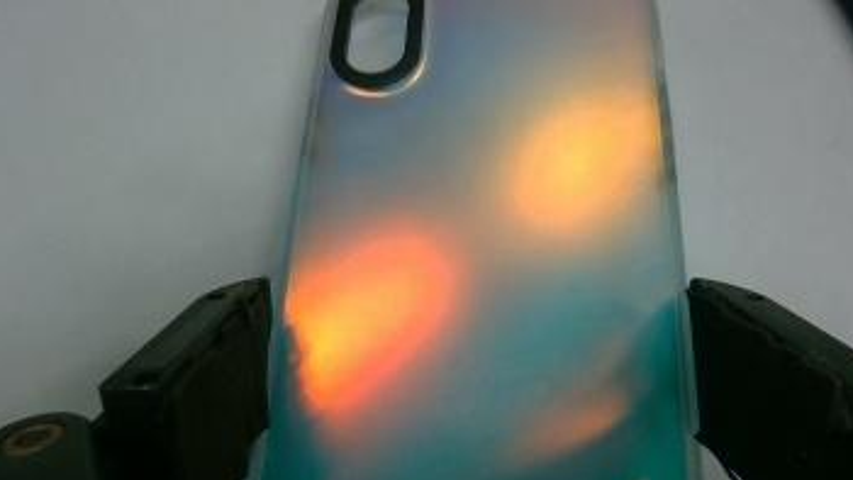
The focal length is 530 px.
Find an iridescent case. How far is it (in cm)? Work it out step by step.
Position in the image: (478, 451)
Edge pixels: (286, 292), (678, 292)
Size in the image = 678 - 286 = 392 px
Actual size ≈ 6.6 cm
Depth = focal length · actual size / size in the image = 530 · 6.6 / 392 = 8.9 cm
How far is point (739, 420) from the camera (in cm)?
7.4
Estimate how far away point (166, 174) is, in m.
0.115
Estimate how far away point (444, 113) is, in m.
0.097
